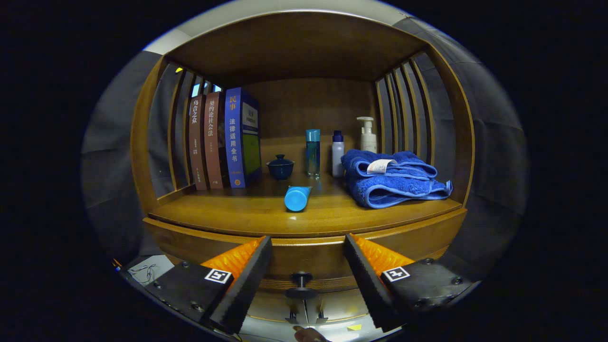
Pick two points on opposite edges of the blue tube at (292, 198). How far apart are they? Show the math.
True span ~ 3.2 cm
Opposite edges: (284, 198), (307, 200)
Span in the image = sqrt((307 - 284)**2 + (200 - 198)**2) = 23 px
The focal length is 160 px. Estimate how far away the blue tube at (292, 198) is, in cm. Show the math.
Depth = focal length * true span / span in the image = 160 * 3.2 / 23 = 22.3 cm
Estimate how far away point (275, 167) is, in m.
0.379
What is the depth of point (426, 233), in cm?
13.8
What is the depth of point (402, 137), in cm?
33.9
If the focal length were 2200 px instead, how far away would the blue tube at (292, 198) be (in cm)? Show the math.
Depth = focal length * true span / span in the image = 2200 * 3.2 / 23 = 306.1 cm
